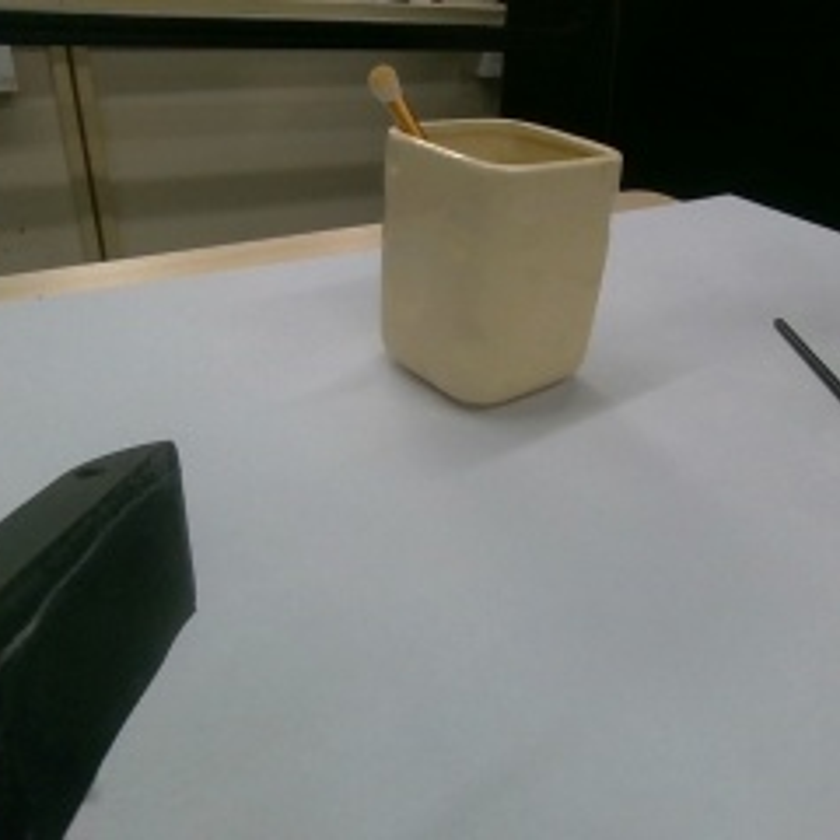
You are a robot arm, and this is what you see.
<question>gripper aperture needed for the cream square cup? Answer in mm. Roughly is fine. Reply in plain English.</question>
<answer>A grasp on the cream square cup requires a jaw opening of about 101mm.</answer>
<question>From this vantage point, how far off is the cream square cup? Answer in mm. Roughly is fine. Reply in plain English.</question>
<answer>The image puts the cream square cup at a depth of 288mm.</answer>
